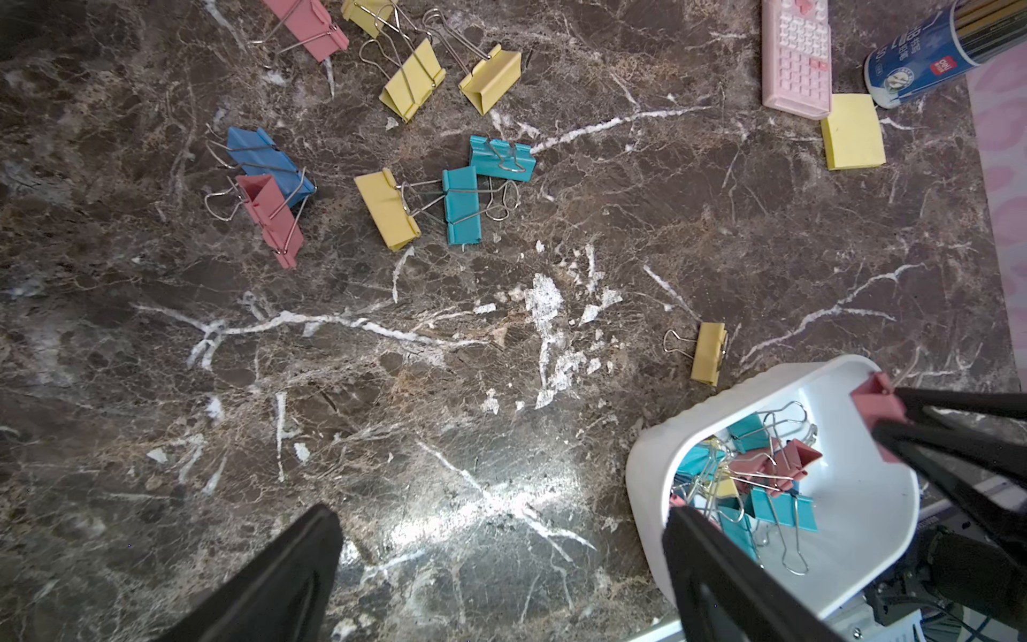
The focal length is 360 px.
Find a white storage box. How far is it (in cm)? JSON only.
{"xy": [864, 493], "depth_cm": 33.3}
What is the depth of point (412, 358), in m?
0.27
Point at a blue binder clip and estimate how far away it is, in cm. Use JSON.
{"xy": [493, 161], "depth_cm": 28.0}
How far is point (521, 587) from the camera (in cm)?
28.1
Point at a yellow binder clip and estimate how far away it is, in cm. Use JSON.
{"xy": [487, 81], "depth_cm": 28.1}
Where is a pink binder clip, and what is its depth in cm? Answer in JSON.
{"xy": [261, 195], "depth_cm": 20.7}
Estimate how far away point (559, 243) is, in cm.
30.6
